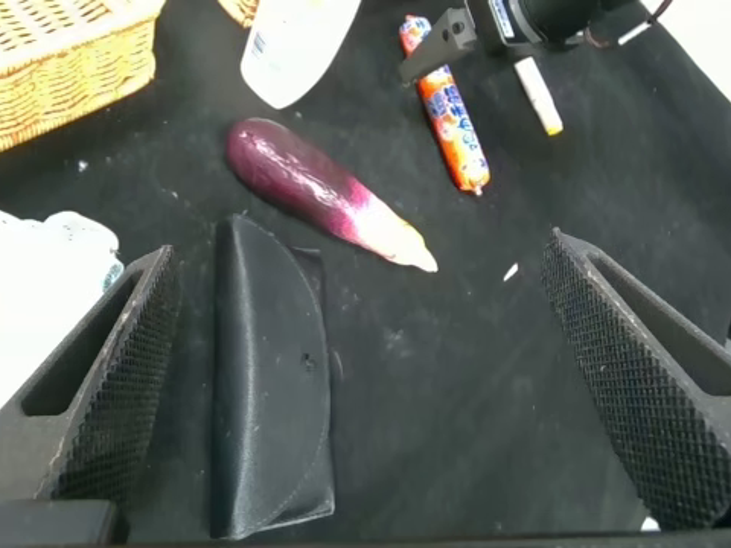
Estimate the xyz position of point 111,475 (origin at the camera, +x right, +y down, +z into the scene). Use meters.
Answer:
(-0.042, 0.034, 0.078)

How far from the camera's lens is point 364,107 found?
1.318ft

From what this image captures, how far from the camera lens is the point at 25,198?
0.265m

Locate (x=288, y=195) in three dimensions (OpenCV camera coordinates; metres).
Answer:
(-0.051, -0.051, 0.319)

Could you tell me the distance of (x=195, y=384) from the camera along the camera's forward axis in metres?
0.272

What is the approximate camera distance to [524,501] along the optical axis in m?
0.338

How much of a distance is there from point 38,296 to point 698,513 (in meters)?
0.210

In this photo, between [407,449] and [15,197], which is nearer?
[15,197]

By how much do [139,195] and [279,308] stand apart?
11.7cm

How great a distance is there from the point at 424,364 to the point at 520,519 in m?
0.117

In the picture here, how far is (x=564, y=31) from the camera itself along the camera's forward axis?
34.3cm

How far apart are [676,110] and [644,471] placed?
0.639 m

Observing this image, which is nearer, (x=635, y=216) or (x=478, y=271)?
(x=478, y=271)

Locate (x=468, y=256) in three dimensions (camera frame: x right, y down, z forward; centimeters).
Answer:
(7.9, -1.4, 39.3)

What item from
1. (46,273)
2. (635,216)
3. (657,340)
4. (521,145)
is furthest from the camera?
(635,216)

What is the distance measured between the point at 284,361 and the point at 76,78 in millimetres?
201

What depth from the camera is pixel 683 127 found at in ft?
1.946

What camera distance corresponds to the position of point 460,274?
0.384m

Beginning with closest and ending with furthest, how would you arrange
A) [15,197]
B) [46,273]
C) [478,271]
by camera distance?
[46,273]
[15,197]
[478,271]

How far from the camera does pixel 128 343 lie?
0.285 feet

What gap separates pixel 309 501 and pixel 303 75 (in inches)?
10.71

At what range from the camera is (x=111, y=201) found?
287 millimetres

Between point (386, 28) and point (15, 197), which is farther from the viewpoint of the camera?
point (386, 28)
